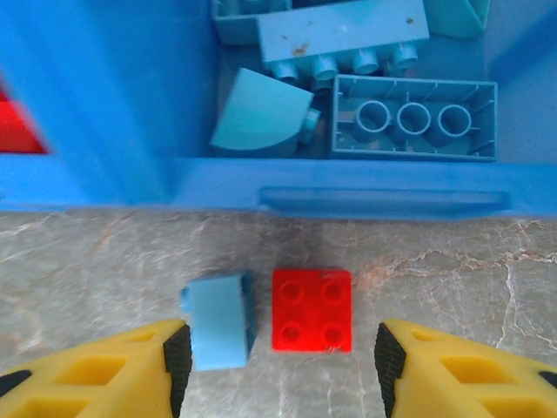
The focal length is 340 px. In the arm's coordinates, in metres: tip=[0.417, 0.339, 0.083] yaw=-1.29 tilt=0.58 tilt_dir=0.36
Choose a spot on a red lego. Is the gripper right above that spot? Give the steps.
Red lego: at (312, 309)
Where the gripper would land: (288, 309)
Error right in the image: about 0.009 m
Error up in the image: about -0.001 m
Image right, in the arm's axes = (cos(yaw), sin(yaw)) = (cos(-1.29), sin(-1.29)) = (0.277, -0.961)
Image up, in the arm's axes = (-sin(yaw), cos(yaw)) = (0.961, 0.277)
Move = error right * image right + error up * image up = 0.009 * (0.277, -0.961) + (-0.001) * (0.961, 0.277) = (0.002, -0.009) m
New position = tip + move = (0.417, 0.339) + (0.002, -0.009) = (0.419, 0.330) m
Length of the move = sqrt(0.002^2 + (-0.009)^2) = 0.009 m
Lined up (within 0.02 m)? 0.009 < 0.02, so yes
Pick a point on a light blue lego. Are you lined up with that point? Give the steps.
Light blue lego: at (218, 322)
Where the gripper would land: (288, 309)
Error right in the image: about -0.025 m
Error up in the image: about -0.003 m
Image right, in the arm's axes = (cos(yaw), sin(yaw)) = (cos(-1.29), sin(-1.29)) = (0.277, -0.961)
Image up, in the arm's axes = (-sin(yaw), cos(yaw)) = (0.961, 0.277)
Move = error right * image right + error up * image up = -0.025 * (0.277, -0.961) + (-0.003) * (0.961, 0.277) = (-0.010, 0.023) m
New position = tip + move = (0.417, 0.339) + (-0.010, 0.023) = (0.407, 0.362) m
Length of the move = sqrt((-0.010)^2 + 0.023^2) = 0.025 m
Lined up (within 0.02 m)? 0.025 >= 0.02, so no
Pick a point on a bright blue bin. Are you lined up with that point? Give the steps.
Bright blue bin: at (383, 198)
Where the gripper would land: (288, 309)
Error right in the image: about 0.029 m
Error up in the image: about 0.037 m
Image right, in the arm's axes = (cos(yaw), sin(yaw)) = (cos(-1.29), sin(-1.29)) = (0.277, -0.961)
Image up, in the arm's axes = (-sin(yaw), cos(yaw)) = (0.961, 0.277)
Move = error right * image right + error up * image up = 0.029 * (0.277, -0.961) + 0.037 * (0.961, 0.277) = (0.044, -0.018) m
New position = tip + move = (0.417, 0.339) + (0.044, -0.018) = (0.461, 0.321) m
Length of the move = sqrt(0.044^2 + (-0.018)^2) = 0.048 m
Lined up (within 0.02 m)? 0.048 >= 0.02, so no
